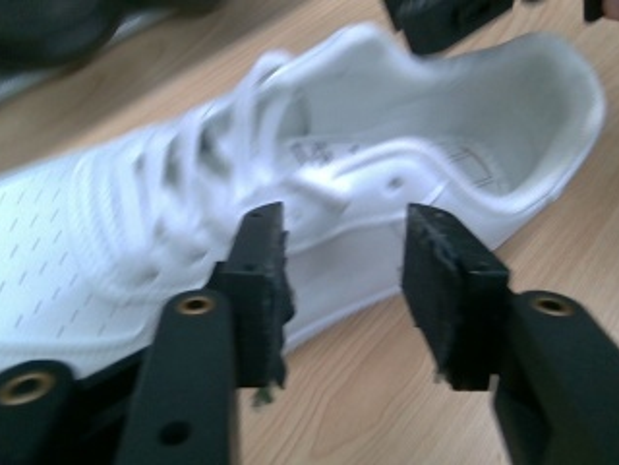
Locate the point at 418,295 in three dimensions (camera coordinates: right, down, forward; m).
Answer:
(0.026, 0.015, 0.099)

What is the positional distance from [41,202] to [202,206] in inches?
3.12

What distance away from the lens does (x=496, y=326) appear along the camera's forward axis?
7.9 cm

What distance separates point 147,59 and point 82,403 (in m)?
0.235

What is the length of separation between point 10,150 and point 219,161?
0.402 feet

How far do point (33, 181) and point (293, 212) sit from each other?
130 millimetres

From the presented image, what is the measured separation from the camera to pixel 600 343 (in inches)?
2.49

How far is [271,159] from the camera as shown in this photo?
172 millimetres

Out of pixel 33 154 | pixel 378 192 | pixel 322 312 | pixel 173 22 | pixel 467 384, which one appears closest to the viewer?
pixel 467 384

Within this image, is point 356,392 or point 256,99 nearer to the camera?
point 256,99

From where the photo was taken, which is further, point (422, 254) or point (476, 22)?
point (476, 22)

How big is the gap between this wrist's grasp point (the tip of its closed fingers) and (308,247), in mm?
52

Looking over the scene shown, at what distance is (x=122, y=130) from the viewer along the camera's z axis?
226 mm

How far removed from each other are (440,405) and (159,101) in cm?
21.8

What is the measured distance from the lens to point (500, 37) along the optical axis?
309 millimetres

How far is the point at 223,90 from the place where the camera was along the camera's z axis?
24.8 centimetres

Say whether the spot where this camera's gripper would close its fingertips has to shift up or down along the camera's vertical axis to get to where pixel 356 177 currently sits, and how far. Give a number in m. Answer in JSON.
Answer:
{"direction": "up", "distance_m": 0.022}

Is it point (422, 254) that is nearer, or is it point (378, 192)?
point (422, 254)

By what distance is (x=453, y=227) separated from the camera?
0.314ft

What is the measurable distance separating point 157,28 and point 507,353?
270mm

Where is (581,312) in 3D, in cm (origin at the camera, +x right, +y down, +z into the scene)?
(4.6, 1.4, 7.1)

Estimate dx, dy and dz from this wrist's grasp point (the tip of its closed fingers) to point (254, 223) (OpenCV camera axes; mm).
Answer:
(-21, -4, -14)

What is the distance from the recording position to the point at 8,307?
0.167m

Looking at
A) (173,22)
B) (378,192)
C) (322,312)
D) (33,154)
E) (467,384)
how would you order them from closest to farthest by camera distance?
(467,384) → (378,192) → (322,312) → (33,154) → (173,22)

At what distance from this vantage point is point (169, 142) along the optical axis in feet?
0.593

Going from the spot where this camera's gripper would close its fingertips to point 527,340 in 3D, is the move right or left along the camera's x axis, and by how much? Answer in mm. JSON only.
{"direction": "right", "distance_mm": 26}

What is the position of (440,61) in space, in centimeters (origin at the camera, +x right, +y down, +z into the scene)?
(6.0, -7.8, 19.2)
